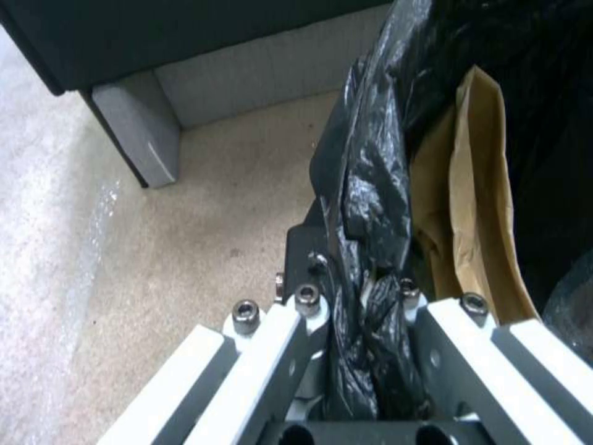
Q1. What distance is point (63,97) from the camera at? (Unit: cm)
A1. 72

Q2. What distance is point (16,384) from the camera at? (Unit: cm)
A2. 40

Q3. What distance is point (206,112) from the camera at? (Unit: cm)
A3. 57

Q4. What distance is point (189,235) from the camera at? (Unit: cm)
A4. 48

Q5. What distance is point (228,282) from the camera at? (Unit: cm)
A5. 43

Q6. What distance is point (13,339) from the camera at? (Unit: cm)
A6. 44

